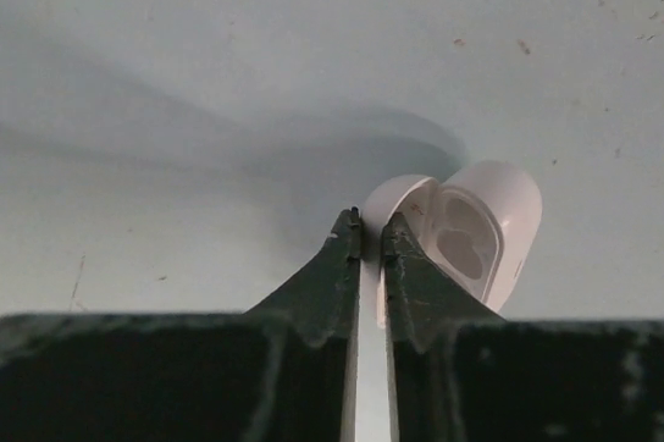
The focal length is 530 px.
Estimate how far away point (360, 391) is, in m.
0.236
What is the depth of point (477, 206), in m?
0.135
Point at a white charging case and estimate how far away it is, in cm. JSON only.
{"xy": [474, 216], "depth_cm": 13.6}
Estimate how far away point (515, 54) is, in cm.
14.0
